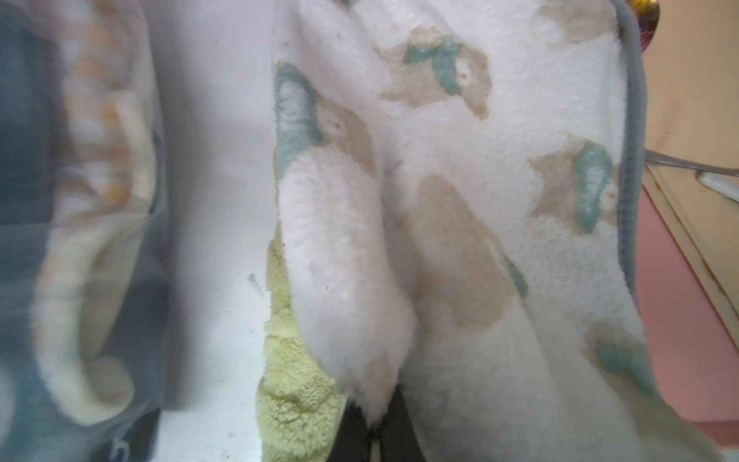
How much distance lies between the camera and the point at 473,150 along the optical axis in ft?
0.51

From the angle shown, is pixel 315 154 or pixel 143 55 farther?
pixel 143 55

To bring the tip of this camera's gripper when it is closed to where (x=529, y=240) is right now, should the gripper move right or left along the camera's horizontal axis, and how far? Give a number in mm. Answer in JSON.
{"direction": "right", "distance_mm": 90}

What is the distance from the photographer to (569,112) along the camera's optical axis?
0.15 metres

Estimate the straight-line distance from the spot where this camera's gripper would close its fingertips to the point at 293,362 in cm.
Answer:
8.0

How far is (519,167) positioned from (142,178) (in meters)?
0.23

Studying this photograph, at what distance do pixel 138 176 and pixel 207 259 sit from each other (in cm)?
6.4

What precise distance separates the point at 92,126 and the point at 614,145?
30.9 centimetres

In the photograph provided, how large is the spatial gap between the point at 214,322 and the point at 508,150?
222 millimetres

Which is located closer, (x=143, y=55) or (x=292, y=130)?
(x=292, y=130)

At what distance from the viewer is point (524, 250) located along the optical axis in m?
0.14

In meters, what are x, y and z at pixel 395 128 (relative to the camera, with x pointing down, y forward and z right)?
(-0.052, 0.145, 0.014)

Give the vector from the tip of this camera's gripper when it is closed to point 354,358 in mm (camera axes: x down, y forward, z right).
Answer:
(-16, -20, -5)

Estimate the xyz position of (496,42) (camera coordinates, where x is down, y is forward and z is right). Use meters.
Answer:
(-0.108, 0.161, 0.078)

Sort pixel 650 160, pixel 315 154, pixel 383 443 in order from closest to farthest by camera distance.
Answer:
pixel 383 443, pixel 315 154, pixel 650 160

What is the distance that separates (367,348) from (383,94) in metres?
0.13

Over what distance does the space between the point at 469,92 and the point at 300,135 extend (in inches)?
4.49

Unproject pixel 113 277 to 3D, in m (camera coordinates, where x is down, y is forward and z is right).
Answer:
(0.024, 0.132, -0.132)

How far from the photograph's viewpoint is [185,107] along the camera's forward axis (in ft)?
0.70

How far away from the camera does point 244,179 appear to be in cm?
20.3

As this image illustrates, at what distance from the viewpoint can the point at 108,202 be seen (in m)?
0.14

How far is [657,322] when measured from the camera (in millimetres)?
198

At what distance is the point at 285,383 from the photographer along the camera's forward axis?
0.505 feet

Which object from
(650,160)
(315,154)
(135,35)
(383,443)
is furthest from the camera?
(650,160)

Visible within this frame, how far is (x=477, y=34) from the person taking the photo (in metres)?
0.16

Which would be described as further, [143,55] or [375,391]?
[143,55]

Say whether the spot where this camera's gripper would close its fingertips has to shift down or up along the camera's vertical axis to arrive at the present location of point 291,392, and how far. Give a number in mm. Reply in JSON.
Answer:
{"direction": "down", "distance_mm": 40}
